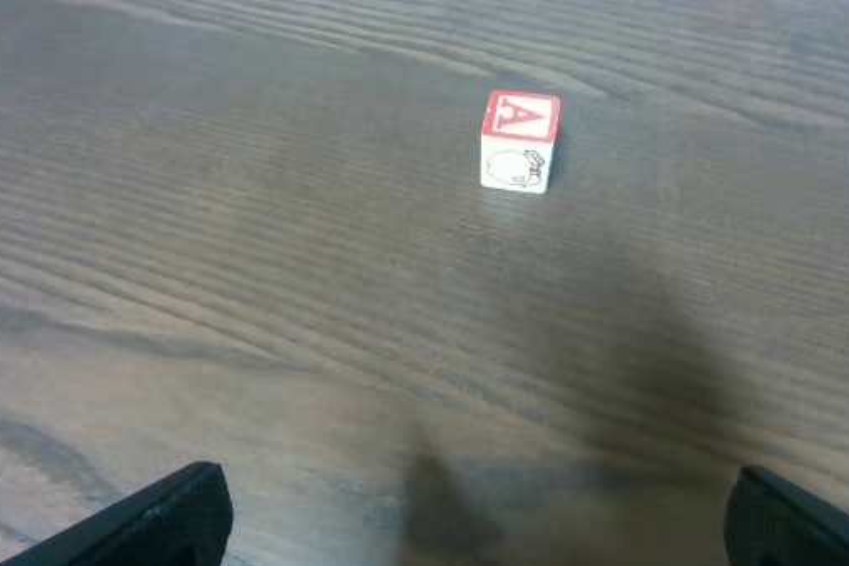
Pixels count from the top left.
Spatially speaking, is the gripper on the right-hand side of the block at x=520, y=131?
a: No b: Yes

a

The gripper should line up with the block at x=520, y=131. Does that mean moving down or up in the image?
a: down b: up

b

